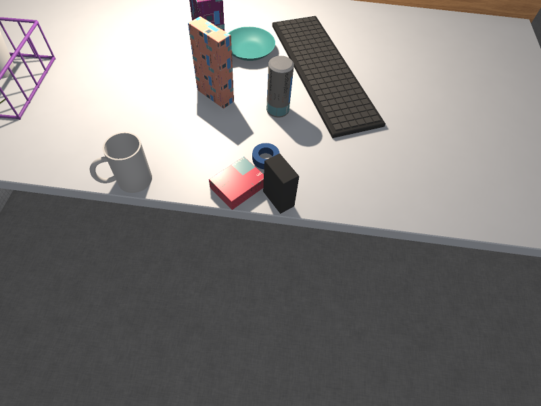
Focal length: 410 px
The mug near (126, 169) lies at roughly 29.3 in from the camera.
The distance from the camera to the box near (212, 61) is 33.6 in.
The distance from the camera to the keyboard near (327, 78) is 39.1 in.
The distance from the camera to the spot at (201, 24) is 32.6 in.
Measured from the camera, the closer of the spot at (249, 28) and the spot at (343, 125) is the spot at (343, 125).
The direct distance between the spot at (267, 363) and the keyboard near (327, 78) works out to 39.9 in.
